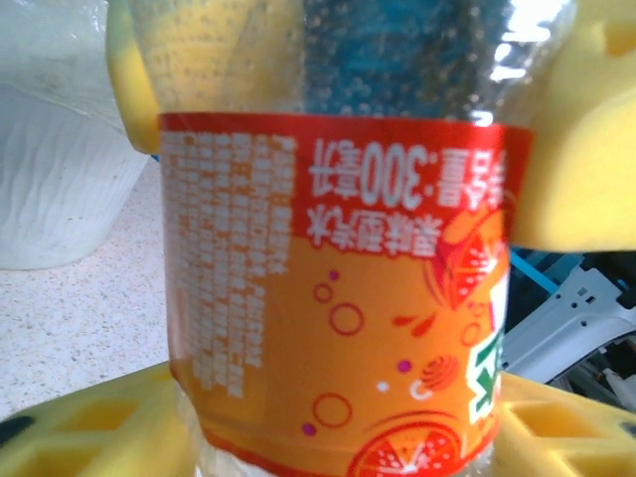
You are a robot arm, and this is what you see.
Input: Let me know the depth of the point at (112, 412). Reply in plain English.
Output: About 0.068 m from the camera.
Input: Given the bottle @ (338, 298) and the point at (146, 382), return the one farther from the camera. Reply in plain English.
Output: The point at (146, 382) is deeper.
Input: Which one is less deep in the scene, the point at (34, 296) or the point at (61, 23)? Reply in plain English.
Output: Going with the point at (61, 23).
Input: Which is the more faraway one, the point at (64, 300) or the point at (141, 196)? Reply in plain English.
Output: The point at (141, 196) sits farther back.
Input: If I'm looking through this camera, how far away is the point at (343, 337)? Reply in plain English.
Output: Close to 0.054 m.
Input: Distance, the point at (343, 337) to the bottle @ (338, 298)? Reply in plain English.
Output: Roughly 0.006 m in a straight line.
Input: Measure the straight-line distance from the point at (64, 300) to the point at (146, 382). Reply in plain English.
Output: The distance is about 0.411 m.
